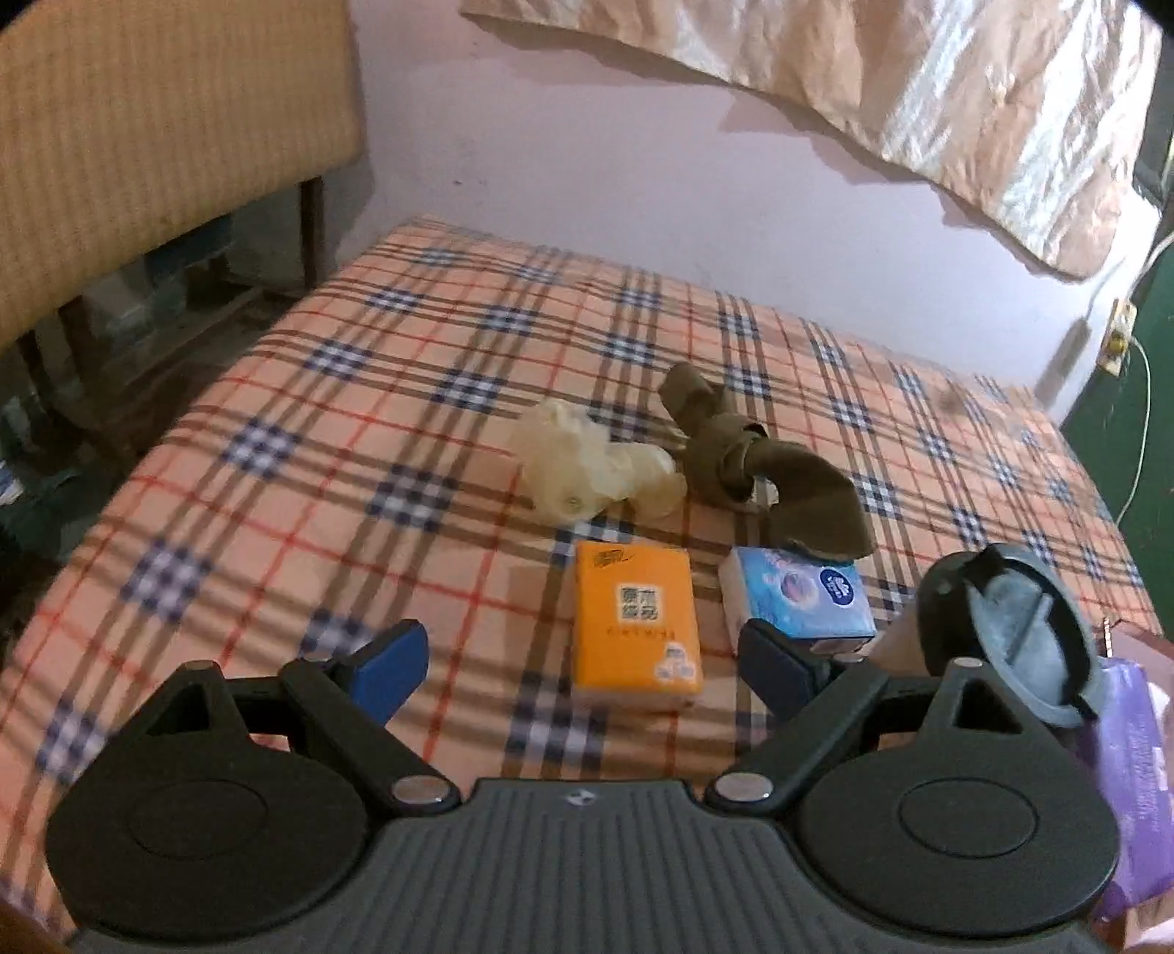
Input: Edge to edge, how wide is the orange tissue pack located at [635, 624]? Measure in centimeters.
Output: 5.4cm.
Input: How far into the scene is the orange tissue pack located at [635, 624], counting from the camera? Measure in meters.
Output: 0.228m.
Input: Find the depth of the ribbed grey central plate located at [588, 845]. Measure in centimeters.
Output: 5.2cm.
